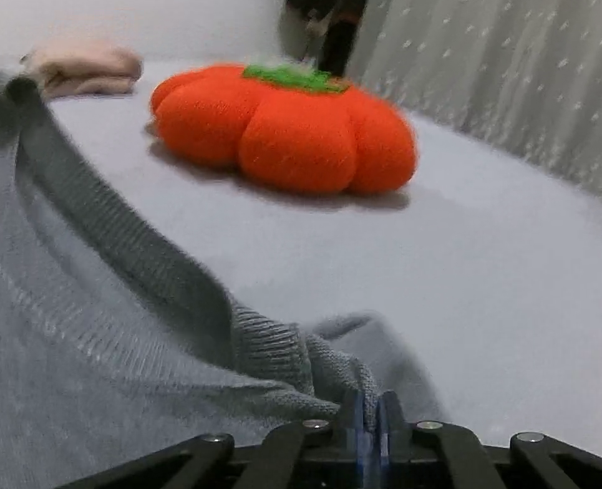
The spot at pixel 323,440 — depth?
about 93 mm
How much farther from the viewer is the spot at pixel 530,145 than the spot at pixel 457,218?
about 1532 mm
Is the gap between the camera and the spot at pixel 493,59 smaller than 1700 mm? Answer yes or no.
no
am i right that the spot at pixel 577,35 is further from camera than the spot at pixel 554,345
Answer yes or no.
yes
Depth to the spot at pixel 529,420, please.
about 261 mm
